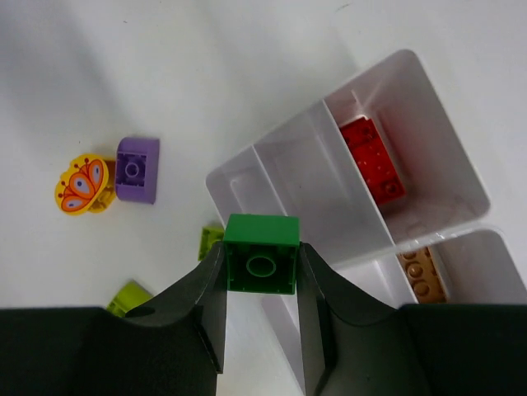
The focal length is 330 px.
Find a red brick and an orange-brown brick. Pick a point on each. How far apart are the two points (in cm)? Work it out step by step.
Red brick: at (372, 158), depth ≈ 24.6 cm
Orange-brown brick: at (422, 274), depth ≈ 26.4 cm
Gap across the image ≈ 10.3 cm
Depth gap = 26.4 − 24.6 = 1.8 cm
Straight-line distance = √(gap across the image² + depth gap²) = √(10.3² + 1.8²) = 10.5 cm
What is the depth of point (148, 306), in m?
0.078
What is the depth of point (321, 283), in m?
0.095
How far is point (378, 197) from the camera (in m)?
0.247
